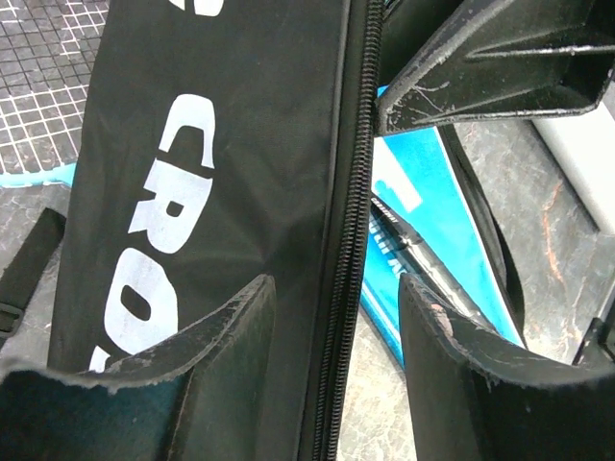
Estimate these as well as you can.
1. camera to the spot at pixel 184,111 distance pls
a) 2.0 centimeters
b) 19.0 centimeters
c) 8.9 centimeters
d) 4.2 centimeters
b
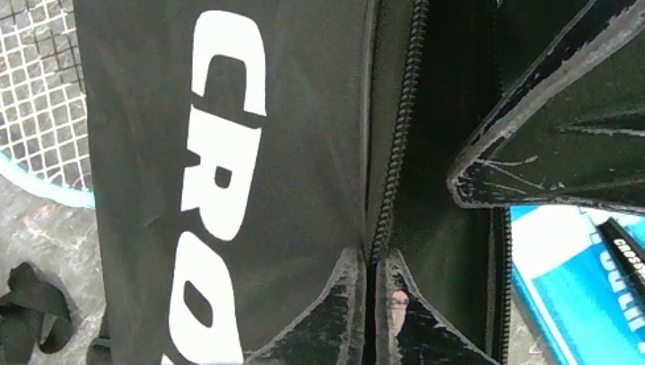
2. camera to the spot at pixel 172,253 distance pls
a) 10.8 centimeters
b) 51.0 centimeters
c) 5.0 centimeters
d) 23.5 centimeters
d
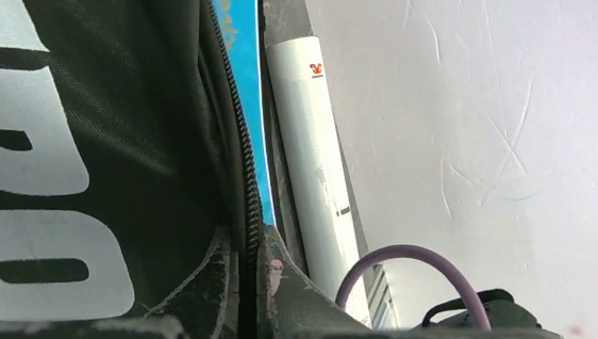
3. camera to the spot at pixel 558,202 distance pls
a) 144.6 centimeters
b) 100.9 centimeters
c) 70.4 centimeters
c
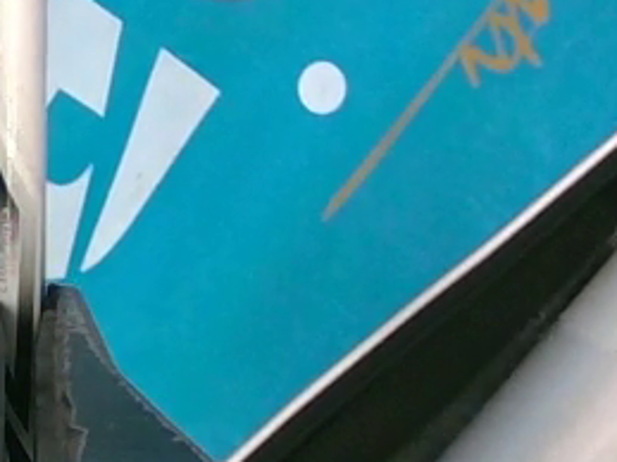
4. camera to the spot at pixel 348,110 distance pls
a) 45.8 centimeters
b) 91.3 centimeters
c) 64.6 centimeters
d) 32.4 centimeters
d
